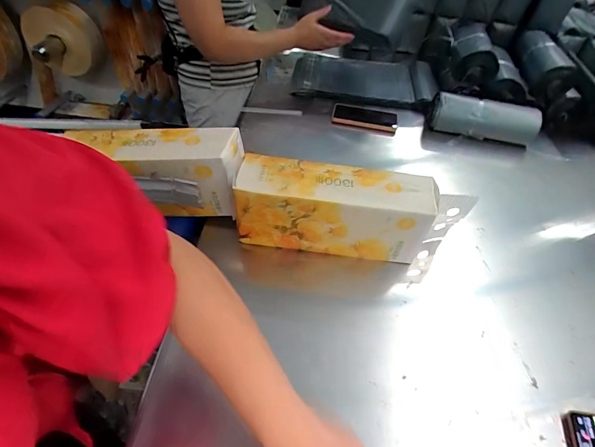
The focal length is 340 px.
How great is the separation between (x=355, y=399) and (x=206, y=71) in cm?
80.1

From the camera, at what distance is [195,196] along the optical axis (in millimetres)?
509

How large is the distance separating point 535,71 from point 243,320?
1141mm

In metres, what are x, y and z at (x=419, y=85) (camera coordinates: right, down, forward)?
(0.432, -0.488, 1.195)

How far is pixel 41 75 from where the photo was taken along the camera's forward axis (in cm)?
145.4

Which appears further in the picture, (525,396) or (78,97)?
(78,97)

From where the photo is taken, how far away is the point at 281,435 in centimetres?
29.3

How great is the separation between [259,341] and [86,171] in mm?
207

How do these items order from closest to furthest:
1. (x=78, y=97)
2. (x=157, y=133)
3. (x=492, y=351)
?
(x=492, y=351), (x=157, y=133), (x=78, y=97)

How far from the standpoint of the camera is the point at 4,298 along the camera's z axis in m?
0.174

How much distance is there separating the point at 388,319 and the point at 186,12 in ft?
2.406

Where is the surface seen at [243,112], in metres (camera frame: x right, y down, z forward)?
(-0.139, -0.285, 0.867)

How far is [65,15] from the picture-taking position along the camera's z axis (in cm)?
130.6

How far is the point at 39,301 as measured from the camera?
0.610 feet

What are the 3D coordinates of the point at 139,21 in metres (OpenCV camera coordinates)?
(-0.565, -0.719, 1.202)

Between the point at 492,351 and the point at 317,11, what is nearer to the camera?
the point at 492,351

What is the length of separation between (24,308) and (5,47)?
1.851 metres

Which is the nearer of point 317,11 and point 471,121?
point 471,121

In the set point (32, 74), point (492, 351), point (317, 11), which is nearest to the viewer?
point (492, 351)

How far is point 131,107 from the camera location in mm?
1567

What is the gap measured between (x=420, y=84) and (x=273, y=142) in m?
0.651

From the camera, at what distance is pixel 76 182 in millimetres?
241

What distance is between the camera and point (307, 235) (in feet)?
1.819
